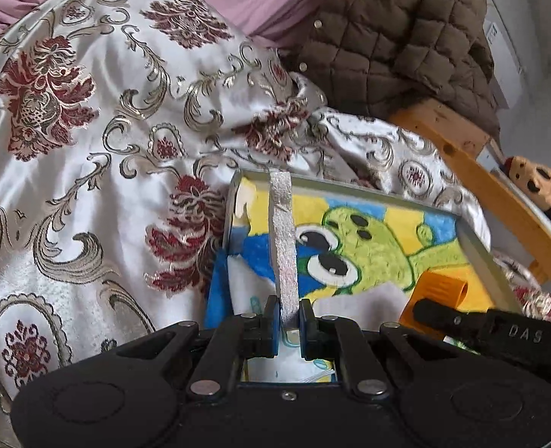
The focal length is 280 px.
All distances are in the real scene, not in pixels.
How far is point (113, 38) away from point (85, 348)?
37.9cm

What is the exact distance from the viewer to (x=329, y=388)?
58mm

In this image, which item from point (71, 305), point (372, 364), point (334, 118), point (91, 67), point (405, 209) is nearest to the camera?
point (372, 364)

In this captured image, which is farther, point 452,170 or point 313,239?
point 452,170

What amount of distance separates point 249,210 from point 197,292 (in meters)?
0.119

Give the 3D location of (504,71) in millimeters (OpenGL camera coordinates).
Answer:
(1404, 985, -1145)

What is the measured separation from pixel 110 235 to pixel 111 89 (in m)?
0.218

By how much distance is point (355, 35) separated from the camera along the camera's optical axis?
596 millimetres

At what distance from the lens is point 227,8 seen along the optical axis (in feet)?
2.179

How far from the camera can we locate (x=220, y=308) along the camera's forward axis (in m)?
0.184

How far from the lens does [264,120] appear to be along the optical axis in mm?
445

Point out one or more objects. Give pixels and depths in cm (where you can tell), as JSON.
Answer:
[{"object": "green cartoon creature", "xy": [366, 249], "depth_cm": 32.3}, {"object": "silver glitter strap", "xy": [283, 234], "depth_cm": 13.9}, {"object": "brown quilted jacket", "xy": [396, 39], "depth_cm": 56.9}, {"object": "shallow metal tray", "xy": [480, 249], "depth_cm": 35.4}, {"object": "doll", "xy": [541, 187]}]

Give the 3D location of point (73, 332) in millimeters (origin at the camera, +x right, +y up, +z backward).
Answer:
(-125, -64, -132)

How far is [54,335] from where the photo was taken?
0.403 ft

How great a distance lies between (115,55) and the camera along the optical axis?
11.25 inches

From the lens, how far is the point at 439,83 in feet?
1.673

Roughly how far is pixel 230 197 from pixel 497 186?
497 mm

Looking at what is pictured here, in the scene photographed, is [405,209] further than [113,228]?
Yes
